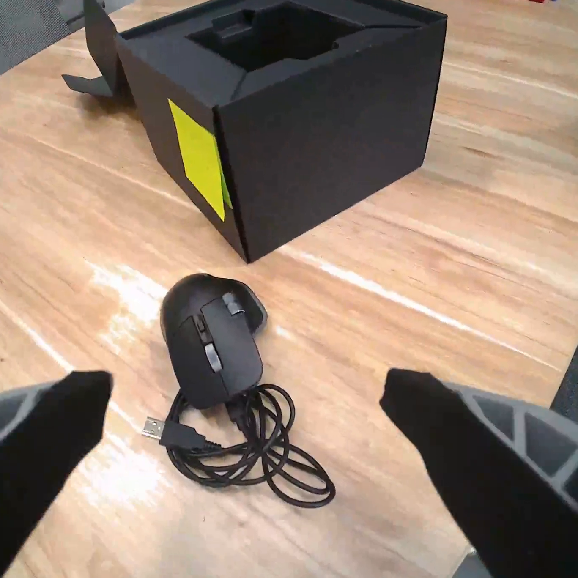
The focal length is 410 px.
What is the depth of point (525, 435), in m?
0.070
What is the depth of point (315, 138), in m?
0.315
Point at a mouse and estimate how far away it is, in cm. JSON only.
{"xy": [210, 315], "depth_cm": 28.2}
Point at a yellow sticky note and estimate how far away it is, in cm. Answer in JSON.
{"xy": [206, 149], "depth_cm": 30.0}
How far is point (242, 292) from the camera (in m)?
0.326
